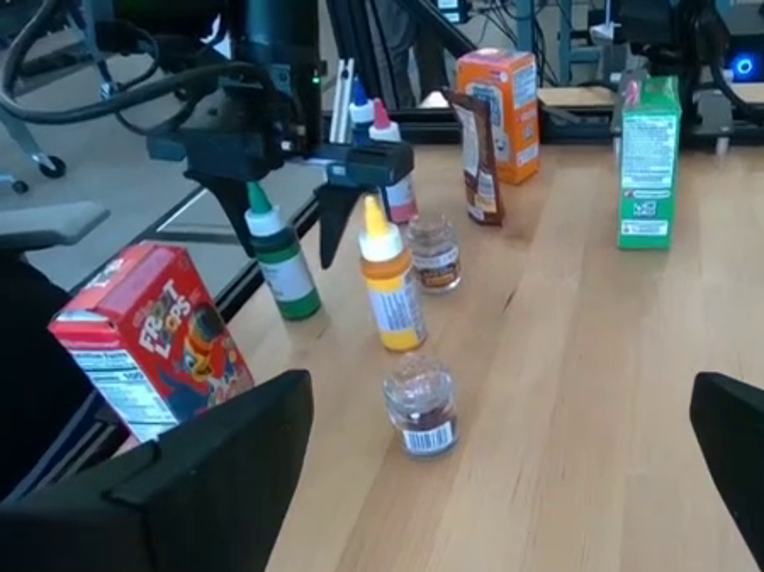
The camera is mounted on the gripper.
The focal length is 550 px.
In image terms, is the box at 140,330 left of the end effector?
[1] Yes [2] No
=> [1] Yes
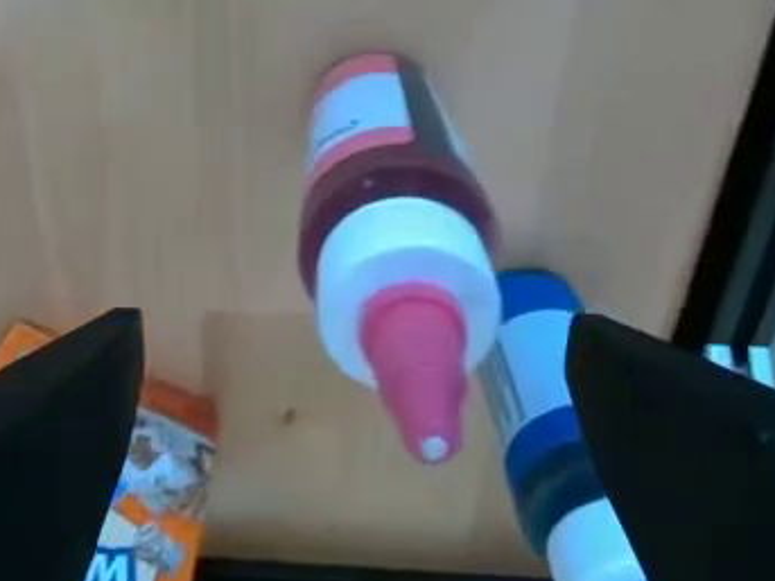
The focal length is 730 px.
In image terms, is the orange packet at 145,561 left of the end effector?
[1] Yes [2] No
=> [1] Yes
